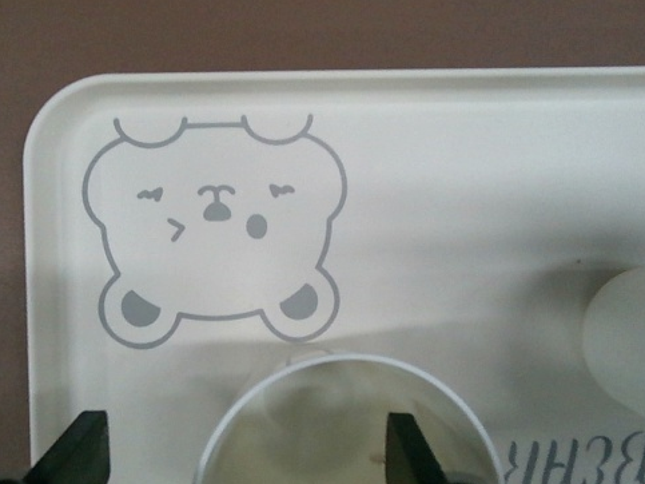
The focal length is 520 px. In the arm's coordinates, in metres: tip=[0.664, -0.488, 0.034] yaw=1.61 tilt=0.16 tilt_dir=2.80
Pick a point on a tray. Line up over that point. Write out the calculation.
Tray: at (449, 190)
Where the gripper would land: (247, 421)
Offset right in the image: about 0.083 m
Offset up in the image: about 0.087 m
Image right, in the arm's axes = (cos(yaw), sin(yaw)) = (cos(1.61), sin(1.61)) = (-0.039, 0.999)
Image up, in the arm's axes = (-sin(yaw), cos(yaw)) = (-0.999, -0.039)
Move = offset right * image right + offset up * image up = 0.083 * (-0.039, 0.999) + 0.087 * (-0.999, -0.039) = (-0.090, 0.080) m
Target = tip + move = (0.664, -0.488) + (-0.090, 0.080) = (0.574, -0.408) m
Distance to move = sqrt((-0.090)^2 + 0.080^2) = 0.120 m
Lined up already (within 0.02 m)? 0.120 >= 0.02, so no
